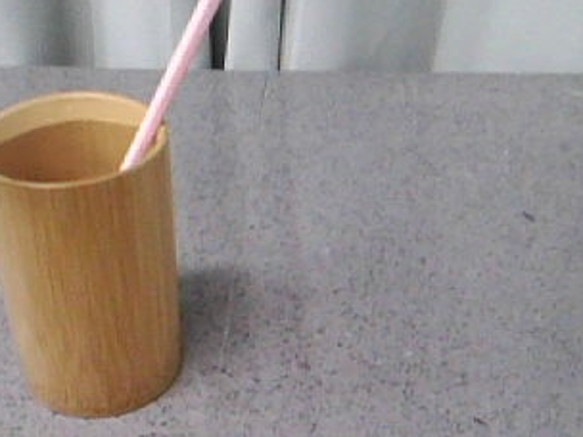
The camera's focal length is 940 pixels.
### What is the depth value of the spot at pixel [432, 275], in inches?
20.7

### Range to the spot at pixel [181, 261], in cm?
53.3

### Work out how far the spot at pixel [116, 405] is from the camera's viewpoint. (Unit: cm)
42.6

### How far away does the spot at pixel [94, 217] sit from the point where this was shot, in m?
0.366

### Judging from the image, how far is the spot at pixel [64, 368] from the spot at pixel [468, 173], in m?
0.308

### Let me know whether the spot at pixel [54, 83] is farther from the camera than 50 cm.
Yep.

